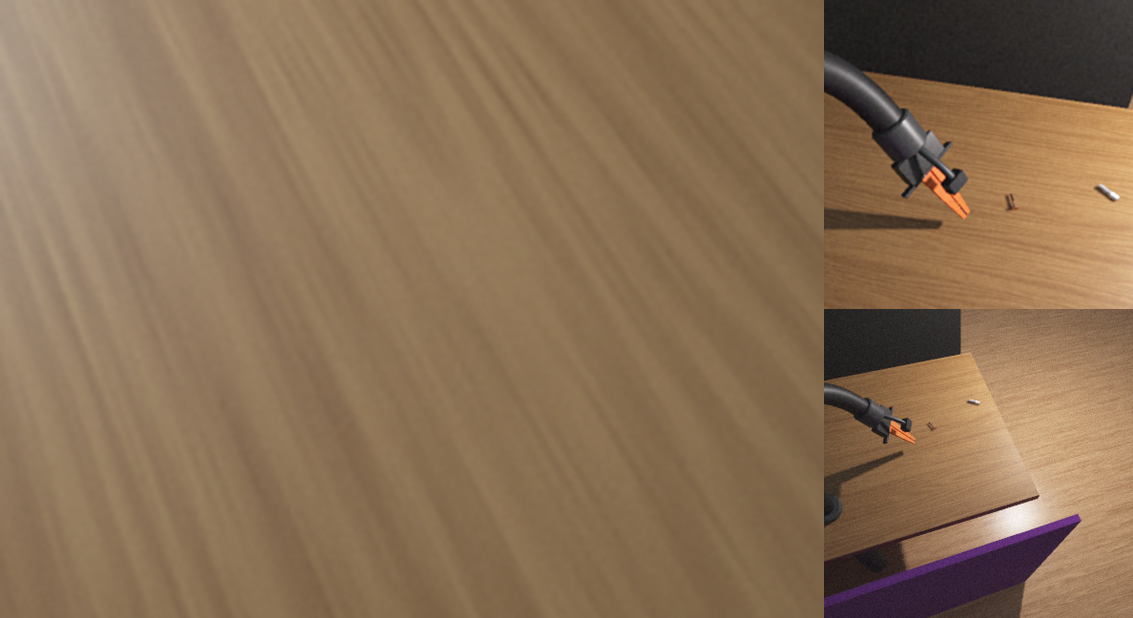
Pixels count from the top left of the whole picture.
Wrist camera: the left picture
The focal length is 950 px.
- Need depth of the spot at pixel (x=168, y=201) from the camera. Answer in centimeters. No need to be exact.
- 14 cm
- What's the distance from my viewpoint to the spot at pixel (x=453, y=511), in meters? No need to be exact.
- 0.13 m
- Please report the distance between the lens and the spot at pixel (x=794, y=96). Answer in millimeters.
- 150 mm
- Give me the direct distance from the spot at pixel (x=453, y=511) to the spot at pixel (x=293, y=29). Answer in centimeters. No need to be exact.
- 8 cm
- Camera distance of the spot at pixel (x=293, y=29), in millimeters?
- 153 mm
